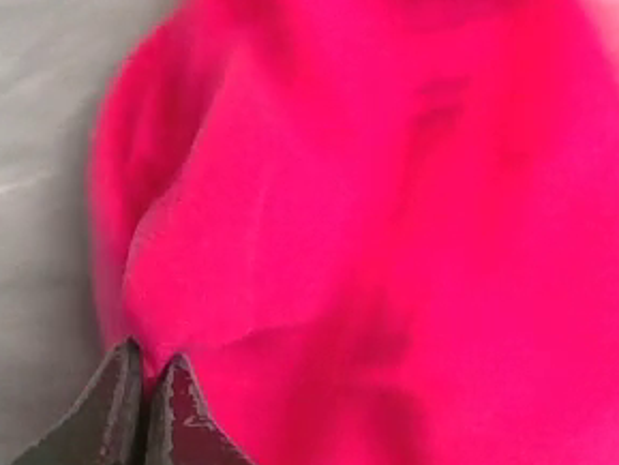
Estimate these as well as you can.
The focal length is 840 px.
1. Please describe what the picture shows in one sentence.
The picture shows a close-up view of the dark tips of a gripper at a fold of bright pink fabric, with a grey surface visible on the left.
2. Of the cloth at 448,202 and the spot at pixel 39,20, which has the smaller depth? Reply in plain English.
That's the spot at pixel 39,20.
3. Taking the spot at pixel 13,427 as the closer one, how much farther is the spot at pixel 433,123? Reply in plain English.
4.1 cm behind.
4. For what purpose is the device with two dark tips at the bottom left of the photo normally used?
Gripping and picking up objects
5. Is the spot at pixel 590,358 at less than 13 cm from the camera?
No.
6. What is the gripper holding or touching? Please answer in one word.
Cloth
